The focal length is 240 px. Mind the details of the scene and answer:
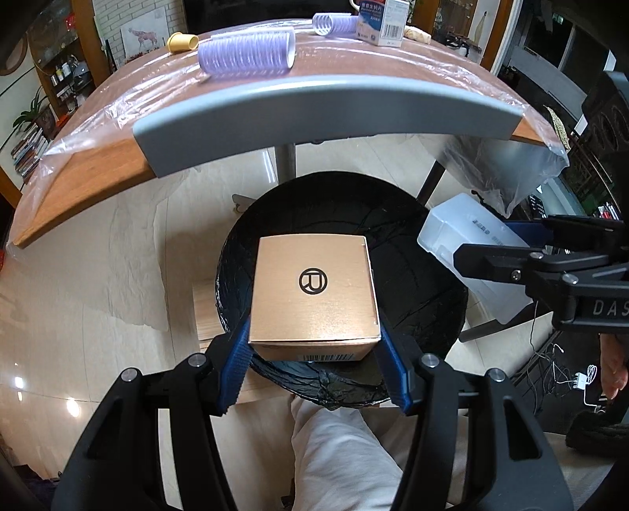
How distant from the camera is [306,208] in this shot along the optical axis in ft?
0.93

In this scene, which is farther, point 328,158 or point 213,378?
point 328,158

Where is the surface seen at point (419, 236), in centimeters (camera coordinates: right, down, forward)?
(6.5, -1.3, 13.6)

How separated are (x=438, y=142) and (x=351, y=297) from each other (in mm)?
657

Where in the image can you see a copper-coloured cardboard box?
(314, 291)

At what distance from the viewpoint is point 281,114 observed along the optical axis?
0.353ft

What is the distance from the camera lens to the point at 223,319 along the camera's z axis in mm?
179

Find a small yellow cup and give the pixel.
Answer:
[181,42]

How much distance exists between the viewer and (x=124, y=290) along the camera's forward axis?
0.30m

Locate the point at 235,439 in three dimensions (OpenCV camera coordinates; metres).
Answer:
(-0.270, 0.646, 0.646)

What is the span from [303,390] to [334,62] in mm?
273

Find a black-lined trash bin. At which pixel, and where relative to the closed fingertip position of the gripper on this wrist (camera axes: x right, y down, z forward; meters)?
(409,250), offset (0.120, -0.043, 0.152)

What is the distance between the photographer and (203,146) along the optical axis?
4.32 inches

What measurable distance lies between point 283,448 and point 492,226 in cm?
88.9

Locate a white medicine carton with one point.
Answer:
(381, 24)

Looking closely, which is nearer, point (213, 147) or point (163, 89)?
point (213, 147)

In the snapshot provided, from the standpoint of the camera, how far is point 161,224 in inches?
40.07

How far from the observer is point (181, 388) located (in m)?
0.06

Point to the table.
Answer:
(91, 184)

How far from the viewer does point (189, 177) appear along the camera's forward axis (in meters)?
1.16

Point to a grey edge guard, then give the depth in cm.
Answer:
(314, 114), 11.3 cm

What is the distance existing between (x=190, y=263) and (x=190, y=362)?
3.230 ft

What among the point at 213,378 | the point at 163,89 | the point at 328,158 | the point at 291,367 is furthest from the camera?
the point at 328,158
